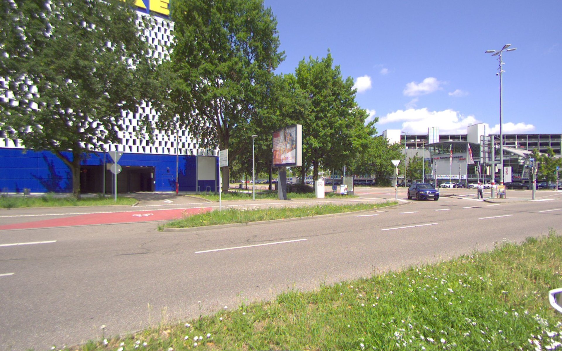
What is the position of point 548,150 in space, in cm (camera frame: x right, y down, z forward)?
(4341, -424, 4712)

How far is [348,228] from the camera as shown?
29.8 ft

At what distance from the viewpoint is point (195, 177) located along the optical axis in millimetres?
31321

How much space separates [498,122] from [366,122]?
13.2 meters

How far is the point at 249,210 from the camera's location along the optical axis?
42.3 feet

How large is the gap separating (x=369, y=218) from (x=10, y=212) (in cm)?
1598

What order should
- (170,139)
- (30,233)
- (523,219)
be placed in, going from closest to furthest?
1. (30,233)
2. (523,219)
3. (170,139)

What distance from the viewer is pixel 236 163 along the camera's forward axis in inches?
2450

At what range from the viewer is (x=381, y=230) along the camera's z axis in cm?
866

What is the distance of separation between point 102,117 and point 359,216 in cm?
1839

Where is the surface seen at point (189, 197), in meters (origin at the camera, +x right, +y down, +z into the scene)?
(-7.36, 1.49, 22.72)

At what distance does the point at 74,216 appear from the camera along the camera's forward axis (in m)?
12.2

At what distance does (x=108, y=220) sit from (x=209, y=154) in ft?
69.0

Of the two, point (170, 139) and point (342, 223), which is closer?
point (342, 223)

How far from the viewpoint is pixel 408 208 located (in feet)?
51.3

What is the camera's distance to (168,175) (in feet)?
120

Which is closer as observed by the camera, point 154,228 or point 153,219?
point 154,228

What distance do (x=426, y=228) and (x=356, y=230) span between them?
2241mm

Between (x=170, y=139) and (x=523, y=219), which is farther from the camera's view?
(x=170, y=139)

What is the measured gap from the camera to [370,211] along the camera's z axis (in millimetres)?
14597

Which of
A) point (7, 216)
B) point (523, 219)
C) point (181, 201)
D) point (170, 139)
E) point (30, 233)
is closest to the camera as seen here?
point (30, 233)

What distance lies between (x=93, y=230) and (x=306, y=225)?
6877 mm

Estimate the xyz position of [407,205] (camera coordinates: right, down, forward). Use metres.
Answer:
(7.70, 1.68, 17.83)
